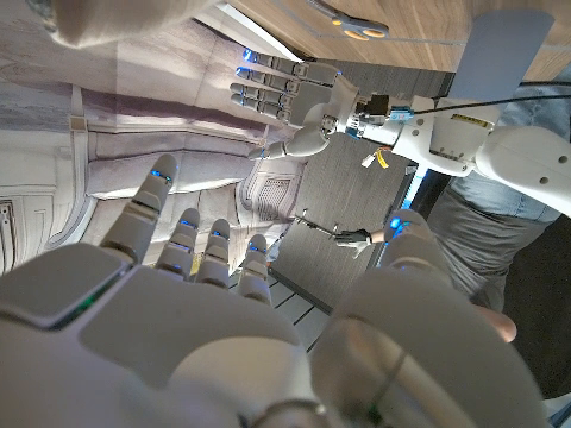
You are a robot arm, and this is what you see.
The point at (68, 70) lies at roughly 404 millimeters from the camera.
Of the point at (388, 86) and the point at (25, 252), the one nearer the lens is the point at (25, 252).
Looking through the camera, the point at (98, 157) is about 478 millimeters away.
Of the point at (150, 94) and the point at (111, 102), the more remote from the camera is the point at (150, 94).
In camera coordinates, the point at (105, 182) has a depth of 516 millimeters.
